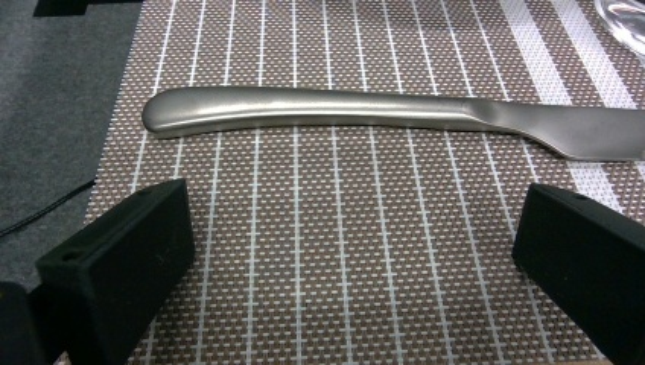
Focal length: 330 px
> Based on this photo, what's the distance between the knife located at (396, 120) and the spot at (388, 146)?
0.009 metres.
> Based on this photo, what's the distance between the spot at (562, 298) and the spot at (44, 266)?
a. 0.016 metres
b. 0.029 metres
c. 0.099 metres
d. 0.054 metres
c. 0.099 metres
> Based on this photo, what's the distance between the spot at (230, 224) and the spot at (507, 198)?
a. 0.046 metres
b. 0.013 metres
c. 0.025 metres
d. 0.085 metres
d. 0.085 metres
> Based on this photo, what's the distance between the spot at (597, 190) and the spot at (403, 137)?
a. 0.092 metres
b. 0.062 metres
b. 0.062 metres
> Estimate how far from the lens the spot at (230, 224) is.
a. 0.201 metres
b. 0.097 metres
b. 0.097 metres
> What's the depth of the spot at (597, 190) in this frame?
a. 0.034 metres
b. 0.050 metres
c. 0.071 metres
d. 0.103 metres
d. 0.103 metres
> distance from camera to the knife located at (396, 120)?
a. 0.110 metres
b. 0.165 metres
a. 0.110 metres
